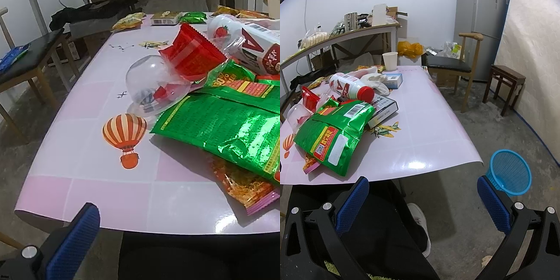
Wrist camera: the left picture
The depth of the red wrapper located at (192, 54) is 0.247 metres.
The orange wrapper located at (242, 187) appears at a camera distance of 0.178 metres.
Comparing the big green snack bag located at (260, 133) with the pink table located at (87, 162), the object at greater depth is the pink table.
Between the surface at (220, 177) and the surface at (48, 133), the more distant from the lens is the surface at (48, 133).
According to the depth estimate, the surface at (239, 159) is 0.176 metres from the camera.
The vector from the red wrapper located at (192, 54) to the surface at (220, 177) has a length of 0.148 metres.
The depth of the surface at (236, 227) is 0.172 metres.
